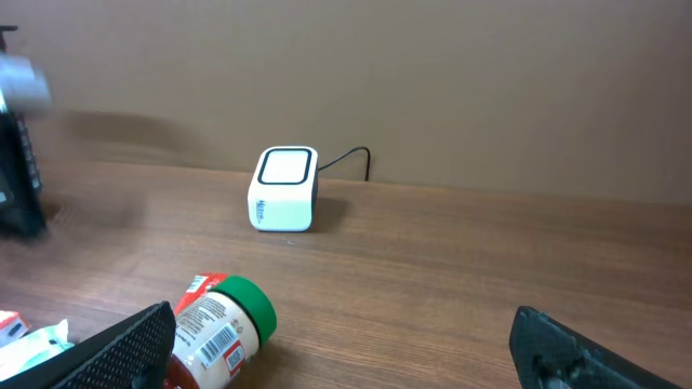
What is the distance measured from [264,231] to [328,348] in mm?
226

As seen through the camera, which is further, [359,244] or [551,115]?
[551,115]

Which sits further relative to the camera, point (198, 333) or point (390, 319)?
point (390, 319)

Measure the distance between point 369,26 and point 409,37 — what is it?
6.4cm

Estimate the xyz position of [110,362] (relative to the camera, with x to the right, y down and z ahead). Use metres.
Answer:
(-0.047, 0.034, 0.070)

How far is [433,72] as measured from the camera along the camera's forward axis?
1.793ft

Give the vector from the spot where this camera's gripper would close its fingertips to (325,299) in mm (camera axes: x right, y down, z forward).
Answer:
(-17, 78, 276)

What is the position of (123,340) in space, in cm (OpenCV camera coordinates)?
(-4.6, 3.1, 7.3)

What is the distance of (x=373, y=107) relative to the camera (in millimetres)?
594

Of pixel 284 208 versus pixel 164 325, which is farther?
pixel 284 208

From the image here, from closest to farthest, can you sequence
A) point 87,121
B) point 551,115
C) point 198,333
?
point 198,333, point 551,115, point 87,121

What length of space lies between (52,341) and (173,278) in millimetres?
129

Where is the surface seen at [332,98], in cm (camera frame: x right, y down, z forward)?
(-1.8, -16.3, 60.5)

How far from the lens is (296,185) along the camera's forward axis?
484 millimetres

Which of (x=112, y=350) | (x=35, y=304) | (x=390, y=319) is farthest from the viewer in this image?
(x=35, y=304)

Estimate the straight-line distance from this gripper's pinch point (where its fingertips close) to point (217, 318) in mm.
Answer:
202

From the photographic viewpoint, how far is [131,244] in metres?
0.476

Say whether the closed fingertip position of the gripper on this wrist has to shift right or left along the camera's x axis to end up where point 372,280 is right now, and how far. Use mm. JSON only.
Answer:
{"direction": "right", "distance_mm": 34}

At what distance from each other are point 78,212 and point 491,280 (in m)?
0.629

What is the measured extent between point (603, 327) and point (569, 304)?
0.113ft

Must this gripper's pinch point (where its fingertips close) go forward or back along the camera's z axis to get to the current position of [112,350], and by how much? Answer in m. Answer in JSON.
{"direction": "back", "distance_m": 0.025}

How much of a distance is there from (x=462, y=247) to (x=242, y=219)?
1.037 ft

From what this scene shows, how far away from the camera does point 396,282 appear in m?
0.392

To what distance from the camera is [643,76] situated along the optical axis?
0.483 m

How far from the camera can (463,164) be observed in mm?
599

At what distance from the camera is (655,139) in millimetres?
512

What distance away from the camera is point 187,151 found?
730mm
